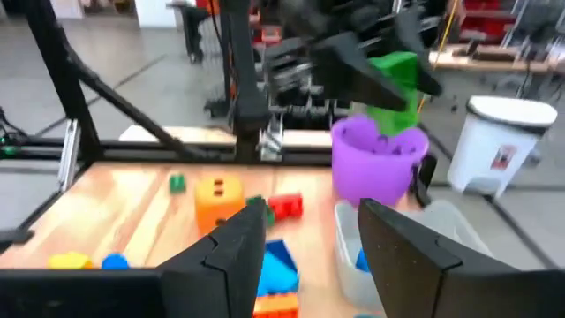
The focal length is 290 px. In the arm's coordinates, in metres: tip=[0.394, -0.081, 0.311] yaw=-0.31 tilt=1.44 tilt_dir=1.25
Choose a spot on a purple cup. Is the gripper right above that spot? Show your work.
Purple cup: at (378, 163)
Spot straight below the gripper: below the image
Offset right in the image ≈ 0.156 m
Offset up in the image ≈ 0.335 m
Image right, in the arm's axes = (cos(yaw), sin(yaw)) = (cos(-0.31), sin(-0.31)) = (0.952, -0.305)
Image up, in the arm's axes = (-sin(yaw), cos(yaw)) = (0.305, 0.952)
Move = offset right × image right + offset up × image up = 0.156 × (0.952, -0.305) + 0.335 × (0.305, 0.952) = (0.251, 0.271) m
New position = tip + move = (0.394, -0.081) + (0.251, 0.271) = (0.645, 0.190) m
Distance to move = √(0.251² + 0.271²) = 0.369 m
Lined up (within 0.02 m)? 0.369 ≥ 0.02, so no
